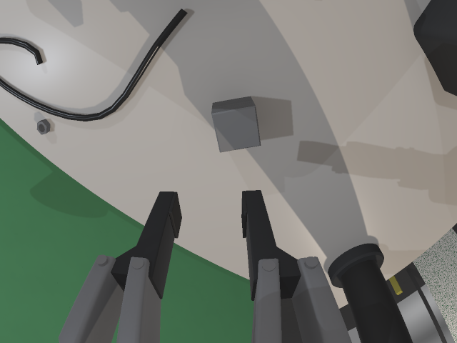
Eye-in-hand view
| hand lateral shift for the cube (cm) | right by 1.5 |
| lateral correction for the nut | left |
| the cube along-axis offset from the fingertips (cm) | 5.8 |
